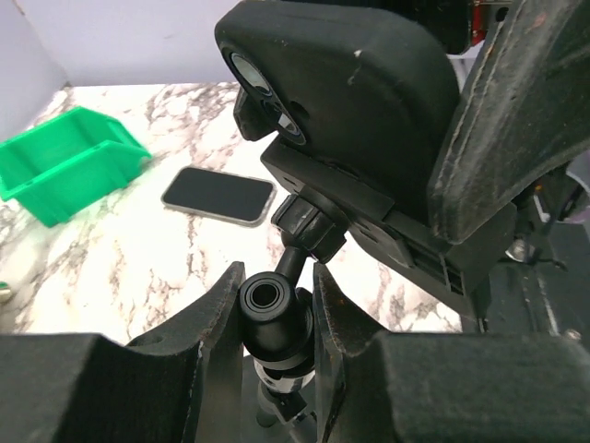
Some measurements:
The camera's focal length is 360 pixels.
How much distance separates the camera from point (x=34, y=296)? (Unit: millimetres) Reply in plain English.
In camera coordinates, point (x=34, y=296) has a depth of 433 mm.
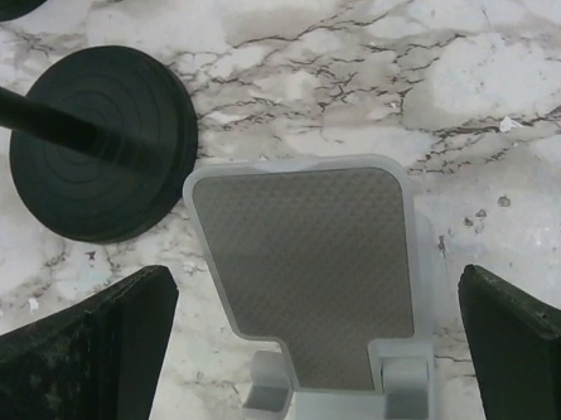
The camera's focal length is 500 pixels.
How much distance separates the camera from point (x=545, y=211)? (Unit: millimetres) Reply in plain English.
In camera coordinates, point (x=545, y=211) has a depth of 218 mm.
